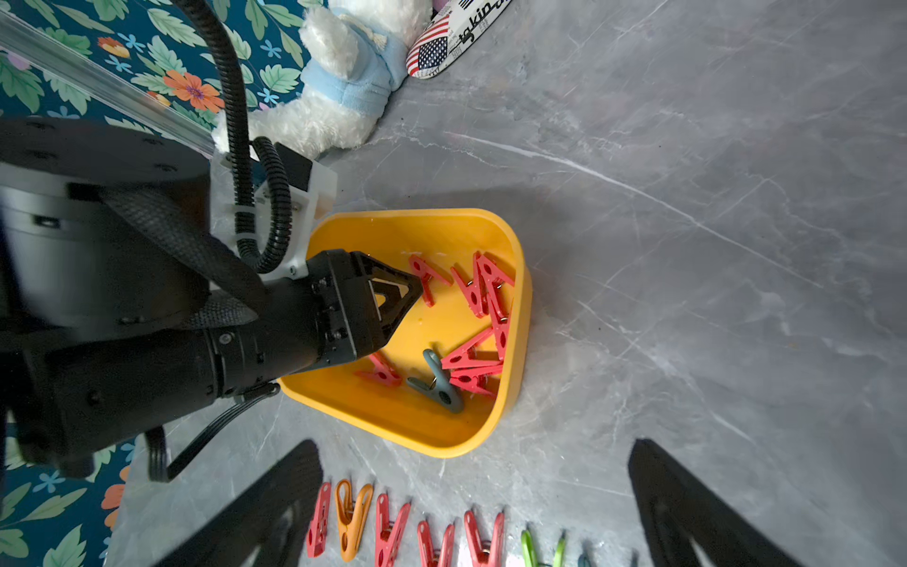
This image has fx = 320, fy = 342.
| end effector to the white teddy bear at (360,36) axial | 33.4 cm |
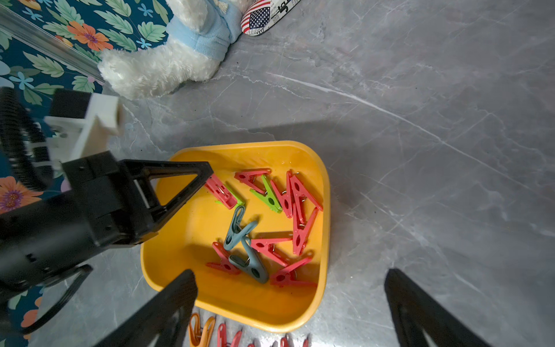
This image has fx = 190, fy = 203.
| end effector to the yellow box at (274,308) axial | 5.0 cm |
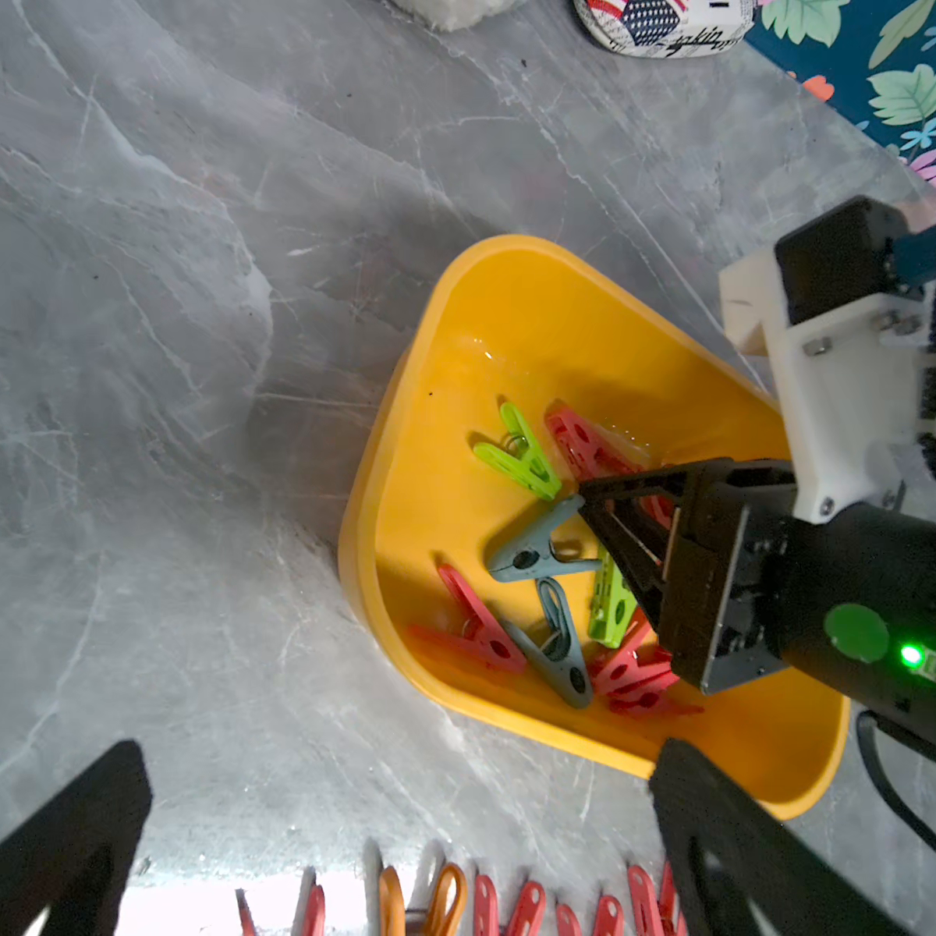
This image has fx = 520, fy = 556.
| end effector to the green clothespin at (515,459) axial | 16.0 cm |
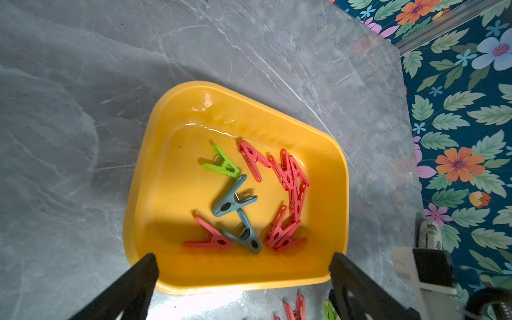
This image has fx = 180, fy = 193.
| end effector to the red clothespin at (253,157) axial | 15.2 cm |
